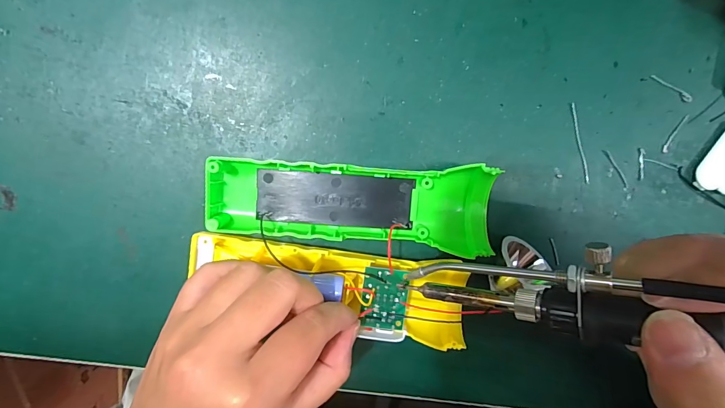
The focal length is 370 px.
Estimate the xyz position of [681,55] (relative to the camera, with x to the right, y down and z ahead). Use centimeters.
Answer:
(19.7, -9.1, 23.0)

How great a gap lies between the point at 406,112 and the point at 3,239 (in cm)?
25.2

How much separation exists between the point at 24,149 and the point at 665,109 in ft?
1.269

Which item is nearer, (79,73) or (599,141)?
(79,73)

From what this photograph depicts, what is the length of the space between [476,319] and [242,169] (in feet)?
0.577

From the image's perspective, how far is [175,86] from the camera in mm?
216

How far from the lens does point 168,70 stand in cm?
21.5

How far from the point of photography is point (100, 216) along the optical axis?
0.726 feet

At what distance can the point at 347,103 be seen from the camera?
22.4 centimetres

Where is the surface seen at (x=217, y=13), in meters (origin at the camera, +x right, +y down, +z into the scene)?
(-0.083, -0.109, 0.213)

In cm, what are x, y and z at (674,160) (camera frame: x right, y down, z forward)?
(19.7, -2.8, 23.5)

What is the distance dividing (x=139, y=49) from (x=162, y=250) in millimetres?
118

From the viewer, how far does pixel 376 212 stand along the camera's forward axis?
0.740ft

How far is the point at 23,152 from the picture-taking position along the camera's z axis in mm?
215

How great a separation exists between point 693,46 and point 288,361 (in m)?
0.294

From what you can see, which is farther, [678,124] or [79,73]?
[678,124]

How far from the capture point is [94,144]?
0.217 meters

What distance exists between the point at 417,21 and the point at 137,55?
0.163 m

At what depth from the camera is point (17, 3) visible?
0.672 ft

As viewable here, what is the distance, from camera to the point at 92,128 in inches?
8.47
